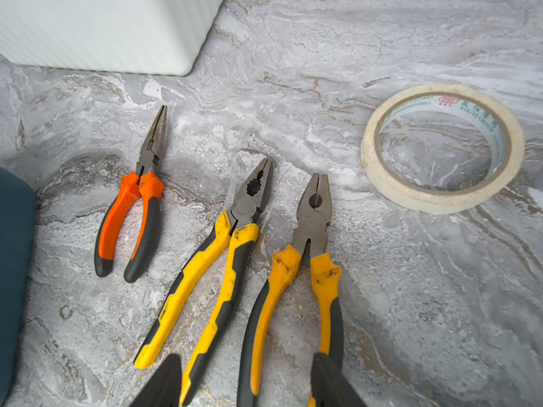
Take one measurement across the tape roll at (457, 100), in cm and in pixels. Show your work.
Real span: about 10.2 cm
Edge pixels: (442, 84), (442, 213)
Apparent span = 213 - 84 = 129 px
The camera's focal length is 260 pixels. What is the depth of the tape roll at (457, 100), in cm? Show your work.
Distance = focal length * real span / apparent span = 260 * 10.2 / 129 = 20.6 cm
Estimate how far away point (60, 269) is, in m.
0.24
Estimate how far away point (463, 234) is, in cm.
17.7
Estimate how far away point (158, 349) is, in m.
0.19
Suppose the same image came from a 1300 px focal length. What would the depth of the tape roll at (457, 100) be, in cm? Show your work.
Distance = focal length * real span / apparent span = 1300 * 10.2 / 129 = 102.8 cm
